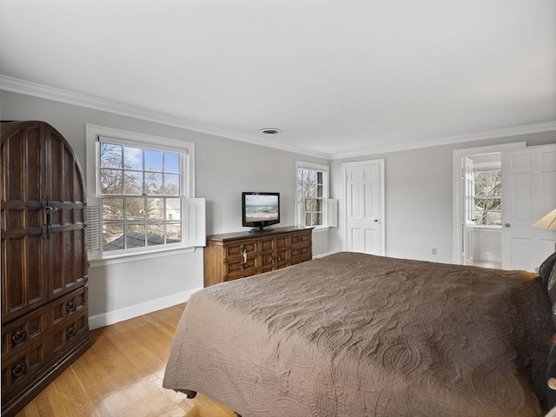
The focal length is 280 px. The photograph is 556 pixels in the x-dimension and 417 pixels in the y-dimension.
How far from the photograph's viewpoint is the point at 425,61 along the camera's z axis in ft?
7.13

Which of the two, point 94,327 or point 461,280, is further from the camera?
point 94,327

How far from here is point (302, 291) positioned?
1.81 m

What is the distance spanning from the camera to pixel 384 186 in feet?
17.9

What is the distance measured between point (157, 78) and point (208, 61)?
23.5 inches

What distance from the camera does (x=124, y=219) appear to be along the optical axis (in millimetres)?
3209

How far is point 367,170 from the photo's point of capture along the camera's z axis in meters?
5.72

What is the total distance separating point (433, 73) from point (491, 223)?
17.8 feet

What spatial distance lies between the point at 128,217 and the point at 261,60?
91.4 inches

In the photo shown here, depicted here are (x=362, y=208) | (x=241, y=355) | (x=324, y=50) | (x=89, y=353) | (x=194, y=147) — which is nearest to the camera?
(x=241, y=355)

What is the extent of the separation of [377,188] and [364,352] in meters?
4.91

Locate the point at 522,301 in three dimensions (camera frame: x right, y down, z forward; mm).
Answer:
(1410, 533, 1601)

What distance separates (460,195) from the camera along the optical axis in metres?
4.64

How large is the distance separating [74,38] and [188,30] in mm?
795

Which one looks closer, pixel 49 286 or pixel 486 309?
pixel 486 309

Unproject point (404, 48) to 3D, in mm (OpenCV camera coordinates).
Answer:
(905, -1148, 1988)

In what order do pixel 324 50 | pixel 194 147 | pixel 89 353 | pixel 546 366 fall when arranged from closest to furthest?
pixel 546 366, pixel 324 50, pixel 89 353, pixel 194 147

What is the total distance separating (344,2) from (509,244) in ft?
13.8

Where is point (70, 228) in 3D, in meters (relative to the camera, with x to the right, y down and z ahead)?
(-1.71, 0.16, 2.29)

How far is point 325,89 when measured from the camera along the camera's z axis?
2689 mm

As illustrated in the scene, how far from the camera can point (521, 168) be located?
394cm

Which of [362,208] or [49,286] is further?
[362,208]

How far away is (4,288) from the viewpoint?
1.72 m
